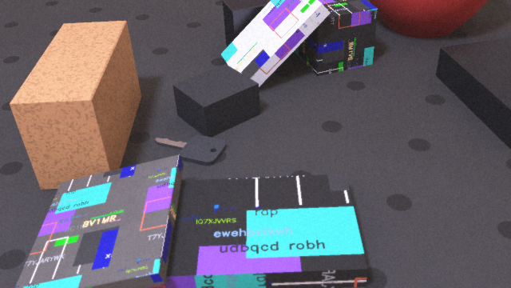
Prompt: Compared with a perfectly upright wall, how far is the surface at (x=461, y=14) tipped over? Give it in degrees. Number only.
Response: 30

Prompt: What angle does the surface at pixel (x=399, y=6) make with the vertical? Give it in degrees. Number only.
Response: 23

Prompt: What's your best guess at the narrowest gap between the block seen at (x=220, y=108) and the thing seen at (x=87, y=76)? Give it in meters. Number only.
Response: 0.029

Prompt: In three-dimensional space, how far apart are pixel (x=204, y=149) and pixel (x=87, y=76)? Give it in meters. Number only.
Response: 0.082

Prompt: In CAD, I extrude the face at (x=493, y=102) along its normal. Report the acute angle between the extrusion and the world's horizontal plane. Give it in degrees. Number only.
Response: 0

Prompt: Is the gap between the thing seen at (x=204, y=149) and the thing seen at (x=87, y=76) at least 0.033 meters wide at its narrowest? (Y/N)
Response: N

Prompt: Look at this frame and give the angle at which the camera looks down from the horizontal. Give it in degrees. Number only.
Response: 36

